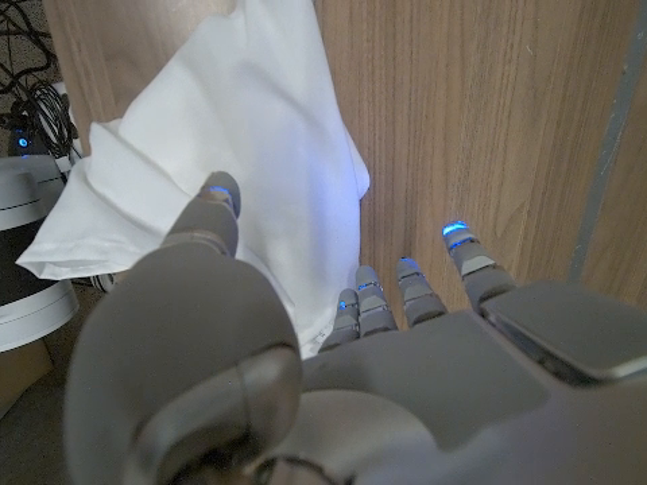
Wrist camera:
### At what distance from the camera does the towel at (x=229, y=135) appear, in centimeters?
19

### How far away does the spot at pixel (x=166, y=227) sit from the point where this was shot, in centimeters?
21

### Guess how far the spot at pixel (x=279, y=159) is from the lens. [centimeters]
19

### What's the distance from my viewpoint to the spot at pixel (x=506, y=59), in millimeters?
270

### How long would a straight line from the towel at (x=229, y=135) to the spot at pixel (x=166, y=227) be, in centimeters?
8

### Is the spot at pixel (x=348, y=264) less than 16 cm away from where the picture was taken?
no

